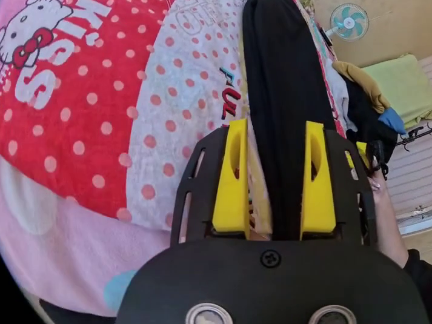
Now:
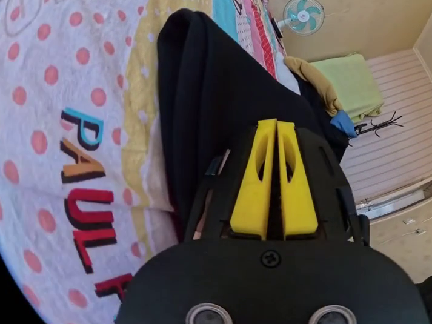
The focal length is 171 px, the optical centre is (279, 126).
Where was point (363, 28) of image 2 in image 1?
[410, 27]
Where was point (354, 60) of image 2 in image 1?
[407, 62]
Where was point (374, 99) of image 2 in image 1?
[429, 100]
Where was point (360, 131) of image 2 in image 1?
[416, 134]
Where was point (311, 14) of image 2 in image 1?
[355, 20]
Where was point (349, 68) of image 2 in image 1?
[402, 70]
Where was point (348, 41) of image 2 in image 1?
[397, 42]
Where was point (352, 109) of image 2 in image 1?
[408, 112]
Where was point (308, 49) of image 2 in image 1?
[360, 54]
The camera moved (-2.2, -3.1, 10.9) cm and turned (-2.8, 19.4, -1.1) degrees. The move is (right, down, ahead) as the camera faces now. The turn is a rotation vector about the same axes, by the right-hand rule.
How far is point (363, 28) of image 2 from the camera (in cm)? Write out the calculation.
Match in image 1: (410, 27)
Lens distortion: too large to triangulate
Estimated depth ≈ 201.0 cm
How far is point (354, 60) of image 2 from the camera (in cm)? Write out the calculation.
Match in image 1: (407, 62)
Lens distortion: too large to triangulate
Estimated depth ≈ 247.6 cm
